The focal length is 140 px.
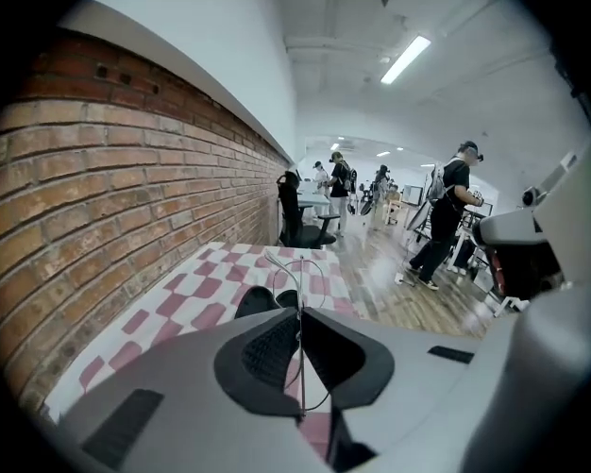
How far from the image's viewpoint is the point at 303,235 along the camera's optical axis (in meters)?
1.494

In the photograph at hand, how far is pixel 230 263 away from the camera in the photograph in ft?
1.593

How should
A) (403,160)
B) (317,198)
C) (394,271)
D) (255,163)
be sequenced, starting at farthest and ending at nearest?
(403,160)
(317,198)
(394,271)
(255,163)

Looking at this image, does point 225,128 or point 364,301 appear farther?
point 364,301

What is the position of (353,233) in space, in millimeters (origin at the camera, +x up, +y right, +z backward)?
(63, 1283, -3016)

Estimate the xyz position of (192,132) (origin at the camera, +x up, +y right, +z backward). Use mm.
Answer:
(423, -420, -429)

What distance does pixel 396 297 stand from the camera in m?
1.267

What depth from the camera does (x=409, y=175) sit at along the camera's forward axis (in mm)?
3636

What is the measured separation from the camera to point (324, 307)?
0.334 metres

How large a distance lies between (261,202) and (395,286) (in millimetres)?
1790

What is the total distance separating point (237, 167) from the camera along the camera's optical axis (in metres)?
0.853

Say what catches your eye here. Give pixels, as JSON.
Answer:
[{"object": "wire glasses", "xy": [300, 277]}]

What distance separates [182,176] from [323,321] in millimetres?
638

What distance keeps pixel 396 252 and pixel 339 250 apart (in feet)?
3.543

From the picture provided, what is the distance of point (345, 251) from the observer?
2263mm

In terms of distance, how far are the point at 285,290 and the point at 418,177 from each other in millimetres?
5545

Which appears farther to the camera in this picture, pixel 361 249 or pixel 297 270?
pixel 361 249

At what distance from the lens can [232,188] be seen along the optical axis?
0.834 metres
